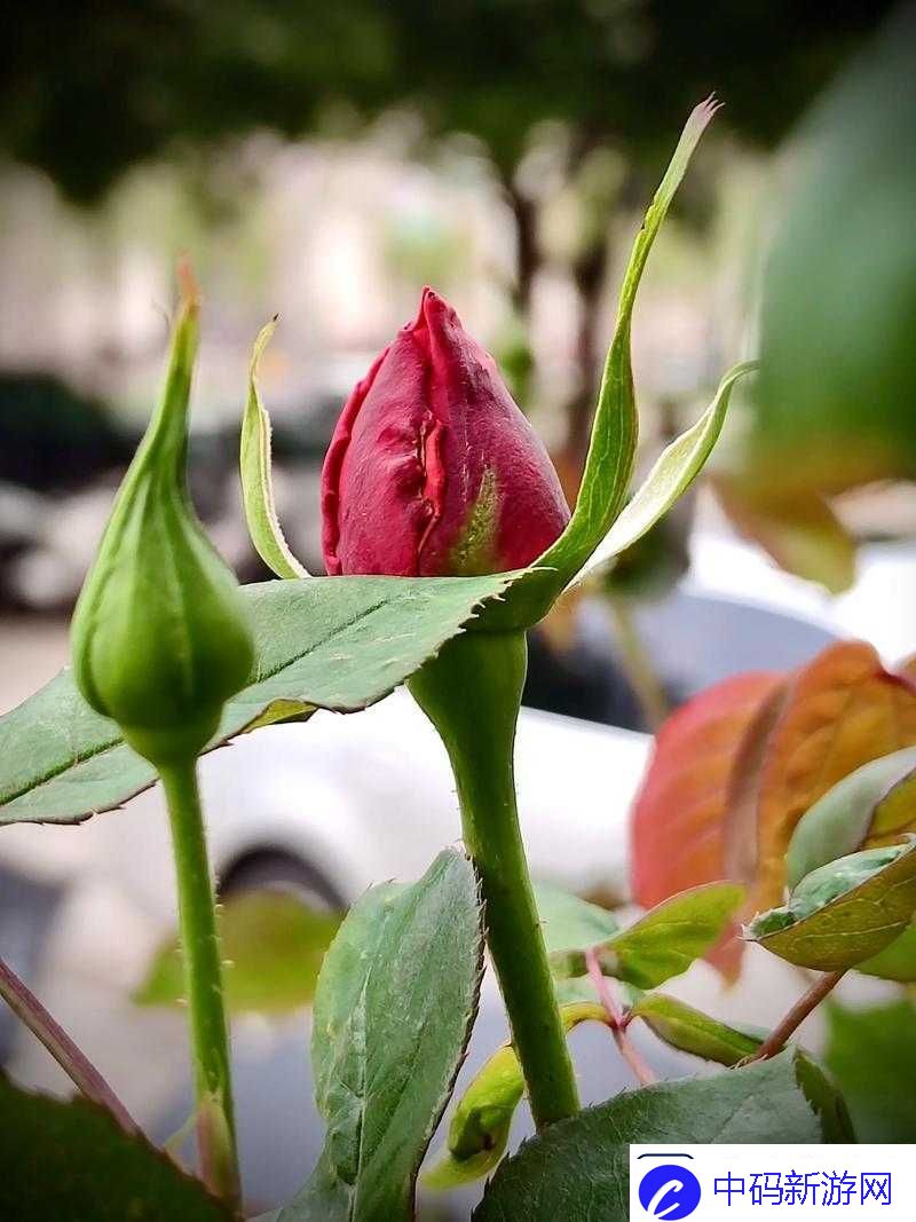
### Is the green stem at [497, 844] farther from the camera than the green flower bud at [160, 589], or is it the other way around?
the green stem

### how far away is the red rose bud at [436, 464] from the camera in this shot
~15.9 centimeters

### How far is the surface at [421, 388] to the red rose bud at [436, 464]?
~0.8 centimeters

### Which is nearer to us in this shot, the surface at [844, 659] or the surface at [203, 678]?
the surface at [203, 678]

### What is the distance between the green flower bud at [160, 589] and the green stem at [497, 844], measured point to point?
~4.5 centimeters

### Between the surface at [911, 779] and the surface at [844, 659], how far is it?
~6.3 centimeters

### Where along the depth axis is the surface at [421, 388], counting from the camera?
~16.2 centimeters

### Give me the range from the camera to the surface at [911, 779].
~17.6 centimeters

